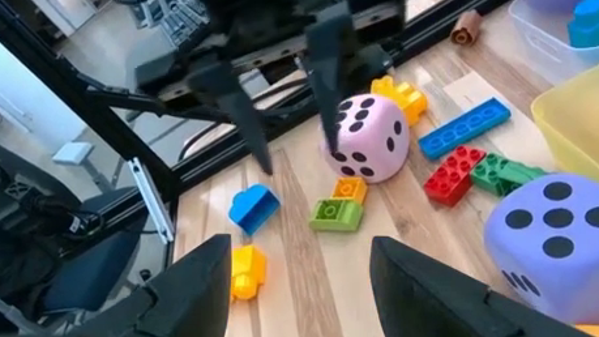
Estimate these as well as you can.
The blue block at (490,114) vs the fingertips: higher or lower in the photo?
higher
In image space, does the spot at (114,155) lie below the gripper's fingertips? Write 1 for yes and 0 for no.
0
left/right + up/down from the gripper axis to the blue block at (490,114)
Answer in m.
0.237 meters to the right, 0.040 meters down
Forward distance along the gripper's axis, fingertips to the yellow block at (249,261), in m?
approximately 0.336 meters
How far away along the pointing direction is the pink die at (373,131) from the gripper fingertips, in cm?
approximately 36.2 centimeters
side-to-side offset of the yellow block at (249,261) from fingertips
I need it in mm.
28 millimeters to the left
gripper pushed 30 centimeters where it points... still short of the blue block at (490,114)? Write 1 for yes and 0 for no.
1
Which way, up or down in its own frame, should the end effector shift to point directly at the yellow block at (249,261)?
down
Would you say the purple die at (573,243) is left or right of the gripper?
right
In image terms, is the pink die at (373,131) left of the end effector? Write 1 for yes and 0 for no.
0
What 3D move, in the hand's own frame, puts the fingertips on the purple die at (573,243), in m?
0.187 meters to the right, 0.077 meters down, 0.142 meters forward
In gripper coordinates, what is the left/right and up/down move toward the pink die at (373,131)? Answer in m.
0.110 meters to the right, 0.058 meters down
